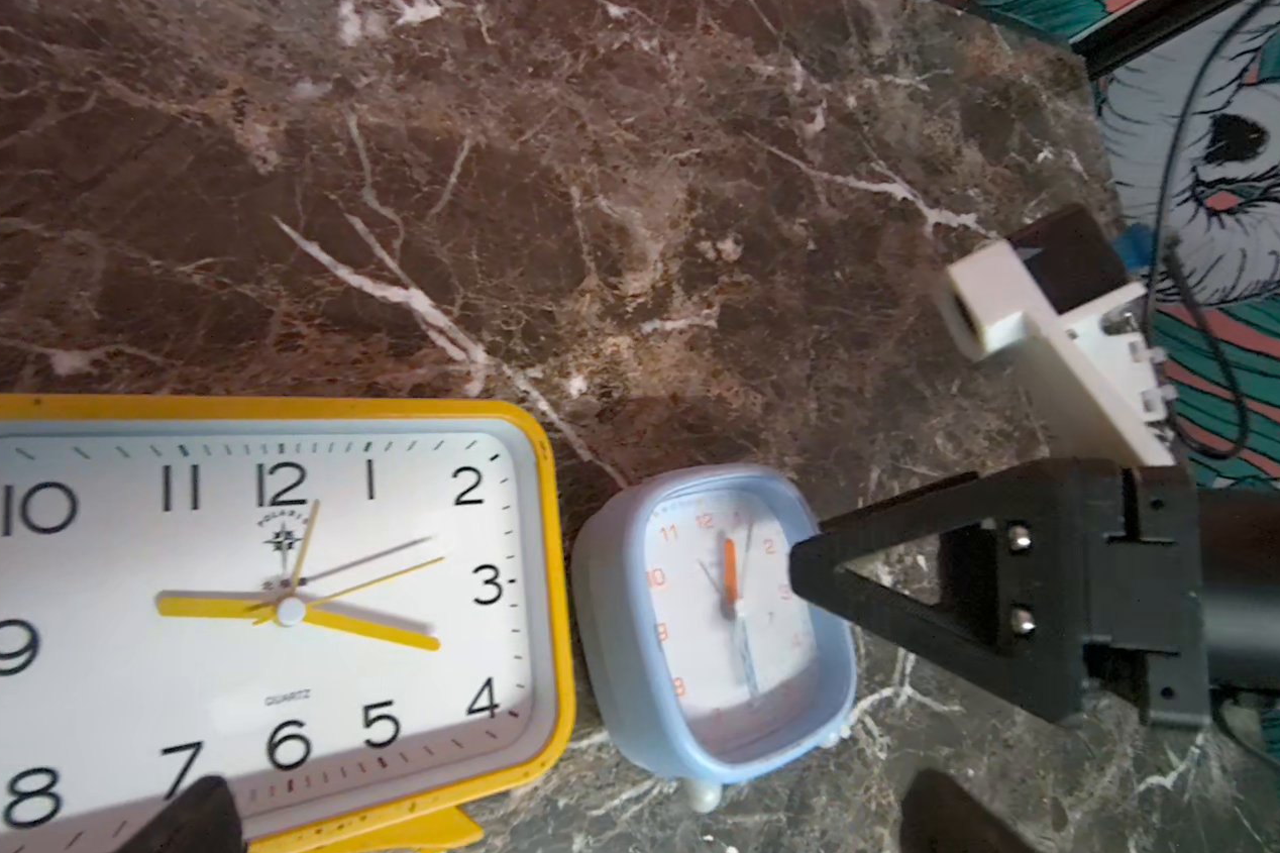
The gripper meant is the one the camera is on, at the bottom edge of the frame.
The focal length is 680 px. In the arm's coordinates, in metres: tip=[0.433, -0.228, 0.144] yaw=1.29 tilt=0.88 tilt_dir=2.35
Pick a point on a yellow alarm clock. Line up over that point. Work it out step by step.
Yellow alarm clock: pixel (216, 644)
Spot straight below the gripper: (377, 727)
Gap right in the image ≈ -0.040 m
Gap up in the image ≈ 0.020 m
Image right, in the arm's axes = (cos(yaw), sin(yaw)) = (cos(1.29), sin(1.29)) = (0.277, 0.961)
Image up, in the arm's axes = (-sin(yaw), cos(yaw)) = (-0.961, 0.277)
Move = gap right · image right + gap up · image up = -0.040 · (0.277, 0.961) + 0.020 · (-0.961, 0.277) = (-0.030, -0.033) m
Goal = tip + move = (0.433, -0.228) + (-0.030, -0.033) = (0.403, -0.261) m
Distance to move = √((-0.030)² + (-0.033)²) = 0.045 m
Lined up already (within 0.02 m)? 0.045 ≥ 0.02, so no
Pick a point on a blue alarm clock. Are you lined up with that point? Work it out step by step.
Blue alarm clock: pixel (714, 619)
Spot straight below the gripper: (377, 727)
Gap right in the image ≈ 0.105 m
Gap up in the image ≈ 0.025 m
Image right, in the arm's axes = (cos(yaw), sin(yaw)) = (cos(1.29), sin(1.29)) = (0.277, 0.961)
Image up, in the arm's axes = (-sin(yaw), cos(yaw)) = (-0.961, 0.277)
Move = gap right · image right + gap up · image up = 0.105 · (0.277, 0.961) + 0.025 · (-0.961, 0.277) = (0.005, 0.108) m
Goal = tip + move = (0.433, -0.228) + (0.005, 0.108) = (0.438, -0.120) m
Distance to move = √(0.005² + 0.108²) = 0.108 m
Lined up (within 0.02 m)? 0.108 ≥ 0.02, so no
